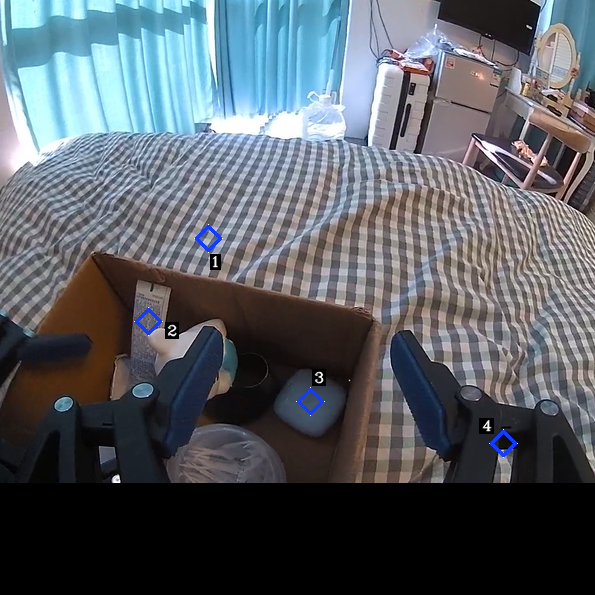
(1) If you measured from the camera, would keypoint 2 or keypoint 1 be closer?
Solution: Keypoint 2.
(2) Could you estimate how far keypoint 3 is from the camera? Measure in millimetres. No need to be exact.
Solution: ~197 mm.
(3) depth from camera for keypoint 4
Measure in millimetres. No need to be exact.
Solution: ~53 mm.
